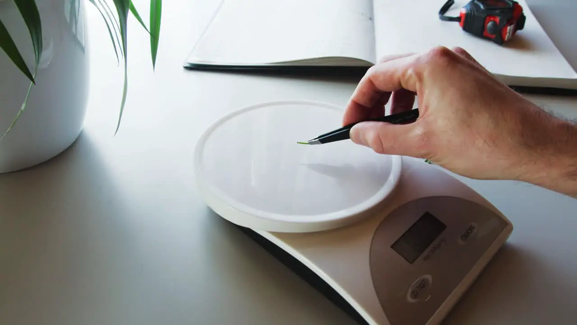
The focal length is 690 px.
Input: Before I go further, how long is the round white plate at (289, 170) (cm)?
Output: 14.1
Input: How far do you reckon the black pen-like tool at (346, 129) is from the round white plate at (289, 170) (cm)?
Output: 5.0
